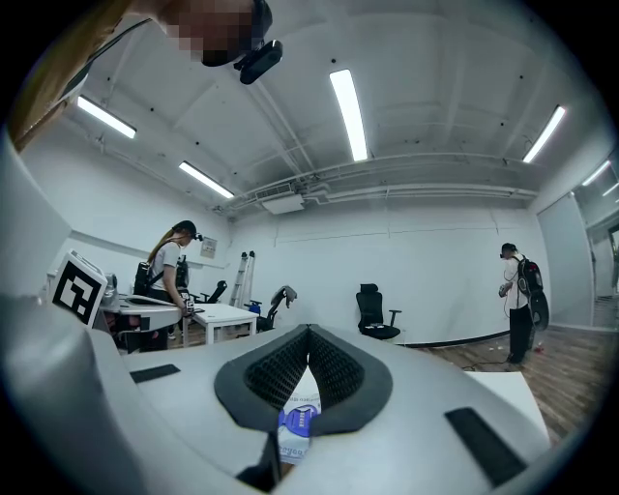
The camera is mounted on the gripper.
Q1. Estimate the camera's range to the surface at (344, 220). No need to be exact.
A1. ~118 in

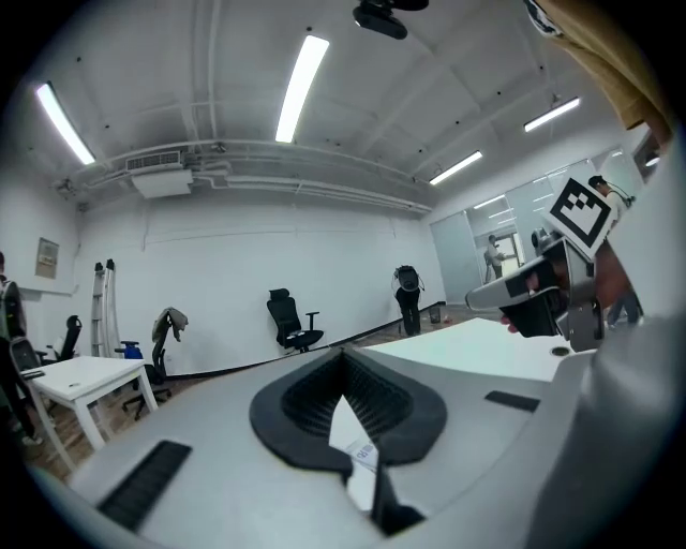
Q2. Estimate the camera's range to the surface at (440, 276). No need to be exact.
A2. ~179 in

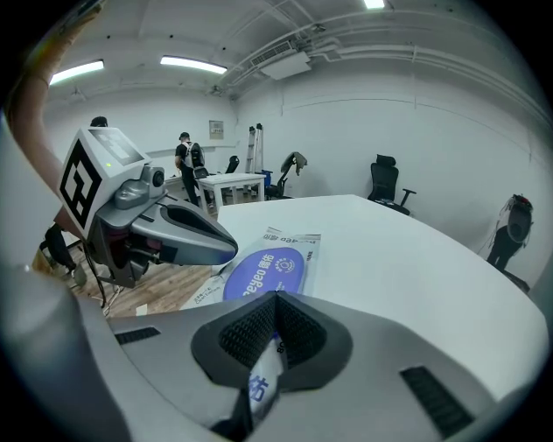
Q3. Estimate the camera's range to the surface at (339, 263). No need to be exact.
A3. ~8 in

